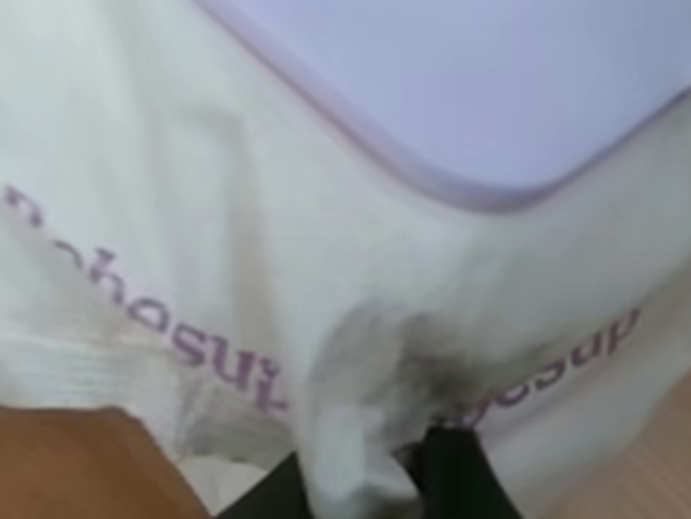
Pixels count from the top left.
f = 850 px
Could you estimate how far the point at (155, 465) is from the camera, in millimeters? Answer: The depth is 155 mm.
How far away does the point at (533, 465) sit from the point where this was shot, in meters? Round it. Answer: Looks like 0.14 m.
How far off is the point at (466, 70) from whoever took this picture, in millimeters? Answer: Close to 105 mm.
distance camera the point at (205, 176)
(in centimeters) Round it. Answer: About 11 cm from the camera.
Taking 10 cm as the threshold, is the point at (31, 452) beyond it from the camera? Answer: yes
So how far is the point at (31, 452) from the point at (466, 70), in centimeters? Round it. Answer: My estimate is 10 cm.
